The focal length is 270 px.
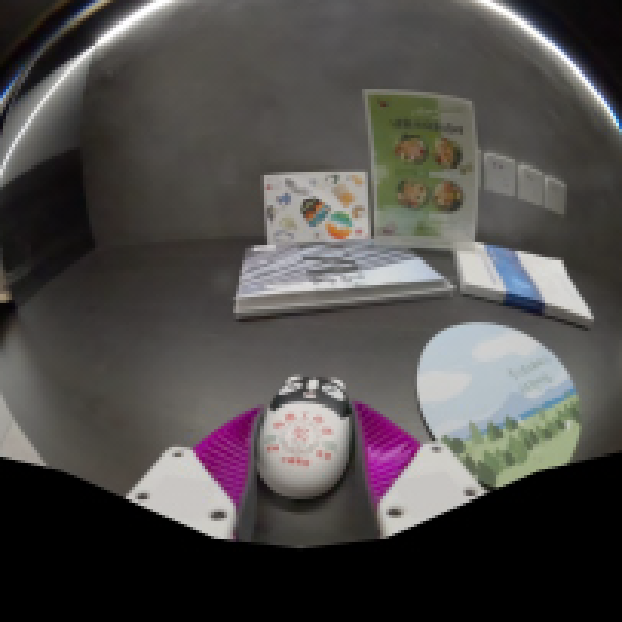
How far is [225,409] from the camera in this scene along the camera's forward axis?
8.27 inches

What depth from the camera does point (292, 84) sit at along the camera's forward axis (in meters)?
0.412

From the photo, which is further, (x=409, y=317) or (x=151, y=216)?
(x=151, y=216)

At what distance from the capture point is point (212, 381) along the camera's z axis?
239 millimetres

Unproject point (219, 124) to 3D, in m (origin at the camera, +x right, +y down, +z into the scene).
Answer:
(-0.208, -0.431, 0.479)

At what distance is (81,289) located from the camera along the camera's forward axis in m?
0.443

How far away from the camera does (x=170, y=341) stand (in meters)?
0.290

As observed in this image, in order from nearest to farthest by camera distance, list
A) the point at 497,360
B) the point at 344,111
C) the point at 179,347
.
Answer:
the point at 497,360 < the point at 179,347 < the point at 344,111

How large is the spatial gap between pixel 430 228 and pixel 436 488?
1.630ft

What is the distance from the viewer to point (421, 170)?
1.356 feet

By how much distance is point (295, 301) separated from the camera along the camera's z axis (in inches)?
13.22

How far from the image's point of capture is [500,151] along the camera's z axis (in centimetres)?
39.8

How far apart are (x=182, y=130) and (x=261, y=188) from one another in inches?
10.77

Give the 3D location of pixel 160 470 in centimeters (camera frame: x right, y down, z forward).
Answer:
(-5.7, 6.2, 7.7)

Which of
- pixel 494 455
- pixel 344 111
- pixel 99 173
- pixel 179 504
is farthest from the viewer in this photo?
pixel 99 173

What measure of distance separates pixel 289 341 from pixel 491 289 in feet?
0.997

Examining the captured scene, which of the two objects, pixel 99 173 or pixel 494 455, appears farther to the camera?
pixel 99 173

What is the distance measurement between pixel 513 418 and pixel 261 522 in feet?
0.718

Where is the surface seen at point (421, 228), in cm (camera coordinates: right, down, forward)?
(21.6, -16.0, 47.4)

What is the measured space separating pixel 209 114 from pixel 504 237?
0.759 m

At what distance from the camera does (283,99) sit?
43.6cm

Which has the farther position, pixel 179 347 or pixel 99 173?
pixel 99 173

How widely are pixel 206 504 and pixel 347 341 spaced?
236 millimetres
